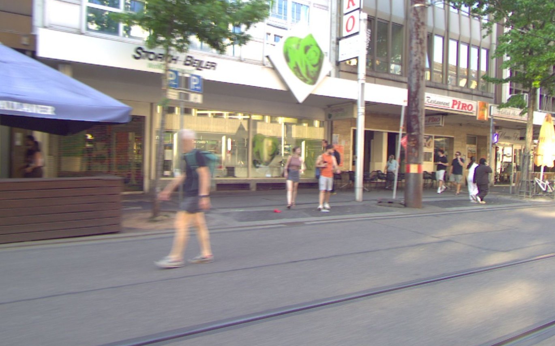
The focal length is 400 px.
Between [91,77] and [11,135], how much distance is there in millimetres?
2679

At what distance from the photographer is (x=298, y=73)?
1221 cm

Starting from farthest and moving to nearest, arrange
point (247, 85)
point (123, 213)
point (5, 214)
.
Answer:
point (247, 85) → point (123, 213) → point (5, 214)

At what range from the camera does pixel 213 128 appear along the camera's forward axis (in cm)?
1482

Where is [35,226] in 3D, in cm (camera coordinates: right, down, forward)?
(-394, 85, 627)

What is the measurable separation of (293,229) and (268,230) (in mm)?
568

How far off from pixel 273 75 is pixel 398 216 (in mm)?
5259

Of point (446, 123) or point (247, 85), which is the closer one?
point (247, 85)

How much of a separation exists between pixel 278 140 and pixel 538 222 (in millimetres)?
9326

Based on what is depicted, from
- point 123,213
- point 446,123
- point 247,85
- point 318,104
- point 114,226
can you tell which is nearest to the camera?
point 114,226

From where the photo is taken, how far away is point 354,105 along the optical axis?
48.6 feet

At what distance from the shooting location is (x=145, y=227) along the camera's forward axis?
7.36 metres

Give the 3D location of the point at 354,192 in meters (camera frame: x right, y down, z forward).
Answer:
(2.48, 0.61, 13.18)

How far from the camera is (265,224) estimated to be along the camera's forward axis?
27.1 feet

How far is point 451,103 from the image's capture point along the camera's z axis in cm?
1675

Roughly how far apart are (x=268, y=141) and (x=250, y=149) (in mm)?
764

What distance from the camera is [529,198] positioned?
15968 millimetres

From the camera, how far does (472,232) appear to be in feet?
27.9

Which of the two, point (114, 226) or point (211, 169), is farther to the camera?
point (114, 226)

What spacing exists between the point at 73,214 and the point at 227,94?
8.43 metres

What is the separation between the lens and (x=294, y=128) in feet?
55.8

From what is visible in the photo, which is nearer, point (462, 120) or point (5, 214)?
point (5, 214)

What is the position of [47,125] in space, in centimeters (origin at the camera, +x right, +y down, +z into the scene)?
(-588, -117, 976)
